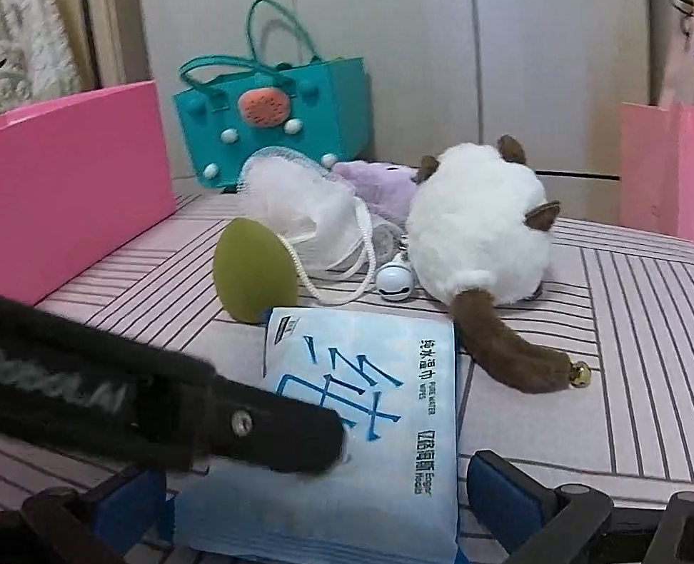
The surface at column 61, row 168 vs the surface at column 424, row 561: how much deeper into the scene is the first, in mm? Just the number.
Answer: 177
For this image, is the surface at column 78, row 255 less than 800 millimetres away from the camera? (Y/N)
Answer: Y
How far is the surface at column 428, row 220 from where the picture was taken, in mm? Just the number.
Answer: 242
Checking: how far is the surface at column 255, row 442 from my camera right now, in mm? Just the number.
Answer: 106
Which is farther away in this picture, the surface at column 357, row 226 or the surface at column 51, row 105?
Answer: surface at column 51, row 105
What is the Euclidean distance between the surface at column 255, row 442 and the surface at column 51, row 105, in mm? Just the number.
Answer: 439
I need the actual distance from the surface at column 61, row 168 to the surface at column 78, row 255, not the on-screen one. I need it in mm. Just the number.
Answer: 60
